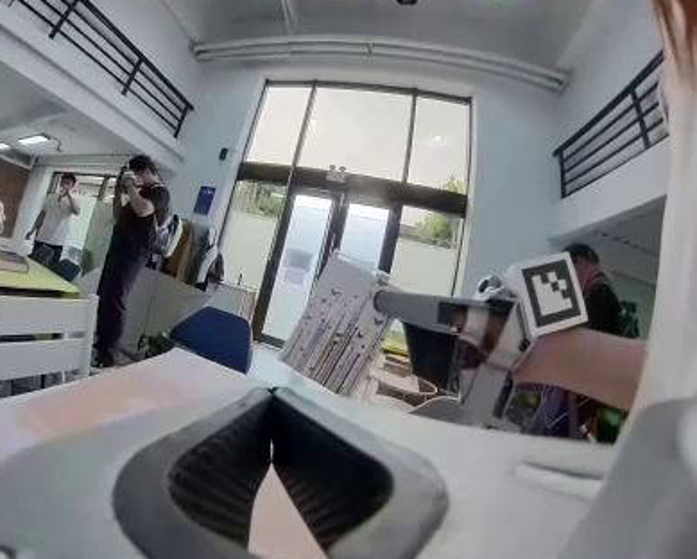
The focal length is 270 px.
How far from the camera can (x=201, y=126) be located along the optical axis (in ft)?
12.501

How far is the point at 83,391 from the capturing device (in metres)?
0.360

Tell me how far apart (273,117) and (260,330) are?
3626mm

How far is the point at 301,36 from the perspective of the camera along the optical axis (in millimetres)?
3352

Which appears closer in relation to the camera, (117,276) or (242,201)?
(117,276)

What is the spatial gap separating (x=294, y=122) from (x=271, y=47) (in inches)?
54.95

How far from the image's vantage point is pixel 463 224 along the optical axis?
12.898ft

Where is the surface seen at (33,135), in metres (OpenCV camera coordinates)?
(-4.983, -2.381, 2.136)

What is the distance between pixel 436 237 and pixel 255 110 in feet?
11.915

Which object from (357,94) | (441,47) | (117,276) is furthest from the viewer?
(357,94)

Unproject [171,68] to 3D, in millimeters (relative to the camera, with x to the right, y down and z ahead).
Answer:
(-2753, -3573, 3102)

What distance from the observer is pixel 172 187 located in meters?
3.729

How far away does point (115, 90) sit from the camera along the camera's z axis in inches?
80.07

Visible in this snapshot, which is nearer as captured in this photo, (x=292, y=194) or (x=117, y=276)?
(x=117, y=276)

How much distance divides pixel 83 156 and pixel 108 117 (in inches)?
127.02

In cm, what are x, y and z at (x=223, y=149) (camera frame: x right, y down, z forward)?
(-192.6, -210.4, 371.7)

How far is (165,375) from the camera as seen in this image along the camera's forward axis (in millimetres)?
585

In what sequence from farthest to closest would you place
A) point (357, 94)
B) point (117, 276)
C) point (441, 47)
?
point (357, 94), point (441, 47), point (117, 276)

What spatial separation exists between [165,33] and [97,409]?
542.0 centimetres

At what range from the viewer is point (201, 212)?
3676 millimetres

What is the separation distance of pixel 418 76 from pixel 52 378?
5.499 metres

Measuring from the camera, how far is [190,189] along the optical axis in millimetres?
3720

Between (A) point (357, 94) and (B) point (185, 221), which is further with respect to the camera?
(A) point (357, 94)
